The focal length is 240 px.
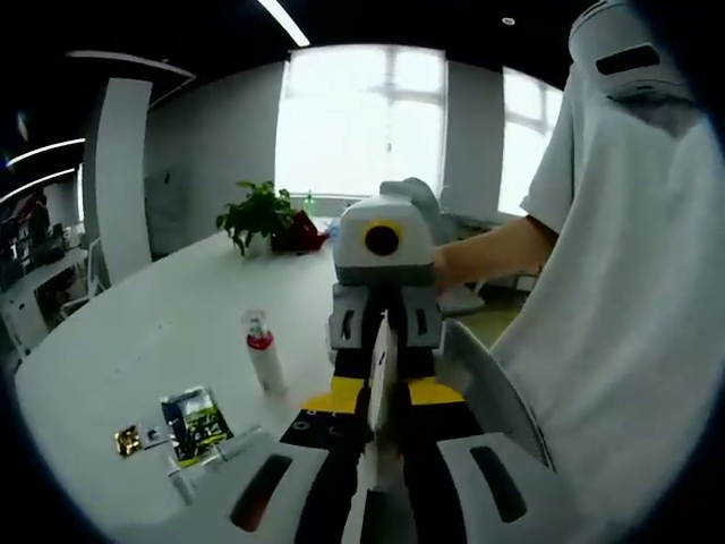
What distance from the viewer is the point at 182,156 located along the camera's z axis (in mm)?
2229

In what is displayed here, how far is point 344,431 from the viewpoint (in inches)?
2.69

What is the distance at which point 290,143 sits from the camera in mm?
2258

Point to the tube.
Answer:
(382, 353)

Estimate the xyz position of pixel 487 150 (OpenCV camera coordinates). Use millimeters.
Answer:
(1254, -1273, 2048)

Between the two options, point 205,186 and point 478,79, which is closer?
point 478,79

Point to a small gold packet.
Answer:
(128, 440)

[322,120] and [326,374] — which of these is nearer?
[326,374]

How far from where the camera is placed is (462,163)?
7.018 feet

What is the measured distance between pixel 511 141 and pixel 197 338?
9.730 feet

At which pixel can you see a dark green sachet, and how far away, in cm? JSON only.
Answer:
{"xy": [195, 423], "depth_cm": 26.8}

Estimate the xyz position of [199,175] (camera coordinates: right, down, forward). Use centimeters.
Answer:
(-213.6, -123.9, 233.6)

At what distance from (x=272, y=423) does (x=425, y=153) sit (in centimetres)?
250.3

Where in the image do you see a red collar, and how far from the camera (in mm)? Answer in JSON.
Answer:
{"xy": [261, 340], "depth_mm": 330}

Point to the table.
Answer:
(137, 329)

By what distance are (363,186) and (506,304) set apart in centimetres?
202.6

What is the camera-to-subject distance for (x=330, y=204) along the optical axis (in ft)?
8.07

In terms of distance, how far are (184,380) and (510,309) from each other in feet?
8.77

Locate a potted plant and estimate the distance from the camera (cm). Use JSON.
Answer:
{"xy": [258, 214], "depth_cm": 94.9}

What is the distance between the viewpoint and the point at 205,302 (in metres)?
0.64

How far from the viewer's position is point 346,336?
6.43 inches

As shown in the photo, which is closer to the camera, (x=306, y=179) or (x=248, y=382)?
(x=248, y=382)

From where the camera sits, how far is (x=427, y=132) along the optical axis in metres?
2.12
